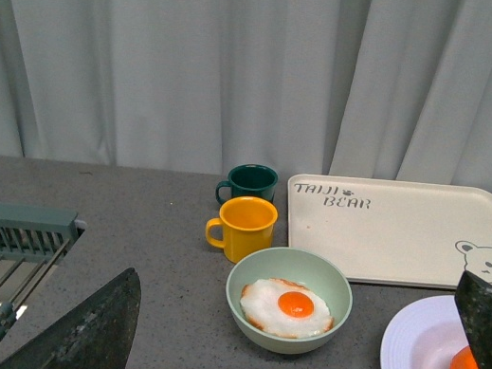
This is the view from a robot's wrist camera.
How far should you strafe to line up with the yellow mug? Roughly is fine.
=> left 3 cm
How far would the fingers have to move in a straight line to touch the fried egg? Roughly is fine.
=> 34 cm
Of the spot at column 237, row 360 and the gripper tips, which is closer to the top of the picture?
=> the gripper tips
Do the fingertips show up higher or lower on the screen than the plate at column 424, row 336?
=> higher
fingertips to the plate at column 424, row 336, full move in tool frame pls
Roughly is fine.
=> right 17 cm, down 26 cm, forward 21 cm
